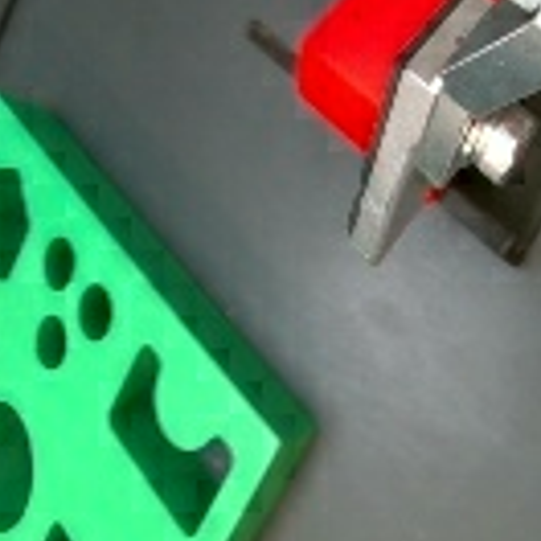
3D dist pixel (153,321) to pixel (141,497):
6 cm
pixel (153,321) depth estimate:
31 cm
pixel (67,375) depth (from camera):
33 cm
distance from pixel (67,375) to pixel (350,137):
17 cm
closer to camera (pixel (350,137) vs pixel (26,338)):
pixel (350,137)
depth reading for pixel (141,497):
31 cm
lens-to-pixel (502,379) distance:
30 cm
